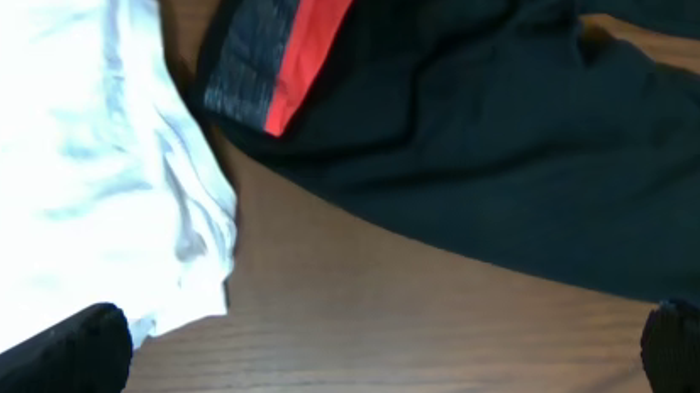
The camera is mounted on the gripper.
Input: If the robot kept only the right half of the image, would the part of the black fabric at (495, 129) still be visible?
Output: Yes
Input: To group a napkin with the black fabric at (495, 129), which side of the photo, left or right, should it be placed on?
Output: Right
